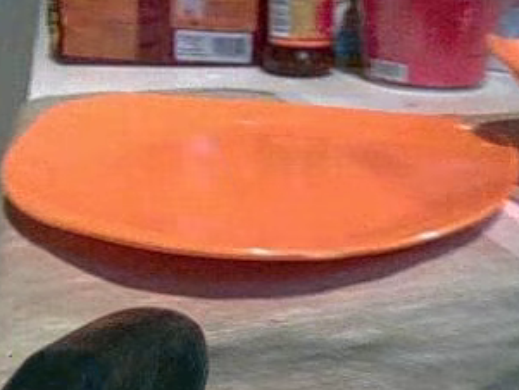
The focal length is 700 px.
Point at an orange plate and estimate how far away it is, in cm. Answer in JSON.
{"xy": [368, 171], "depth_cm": 33.6}
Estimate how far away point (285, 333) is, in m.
0.219
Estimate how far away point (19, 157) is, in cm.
29.4
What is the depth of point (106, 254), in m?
0.240
